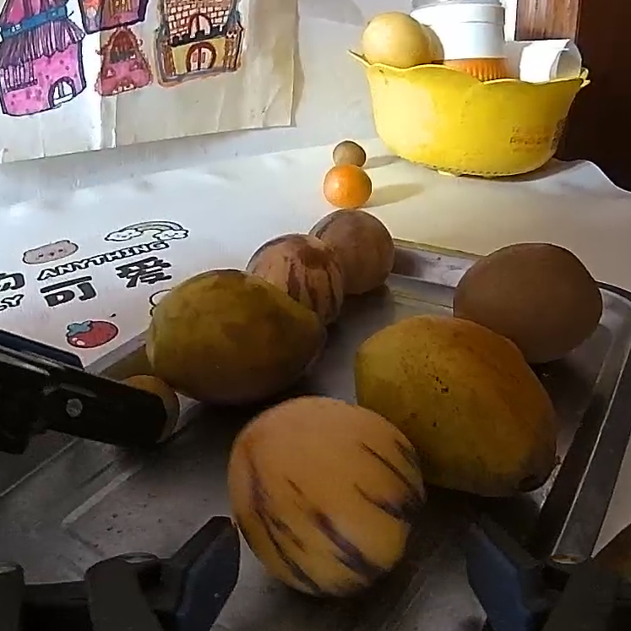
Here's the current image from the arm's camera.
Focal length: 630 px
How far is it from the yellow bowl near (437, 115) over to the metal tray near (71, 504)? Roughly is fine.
40 cm
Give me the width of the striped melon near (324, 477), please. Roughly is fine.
4 cm
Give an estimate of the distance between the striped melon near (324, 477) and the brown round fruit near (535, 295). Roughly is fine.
15 cm
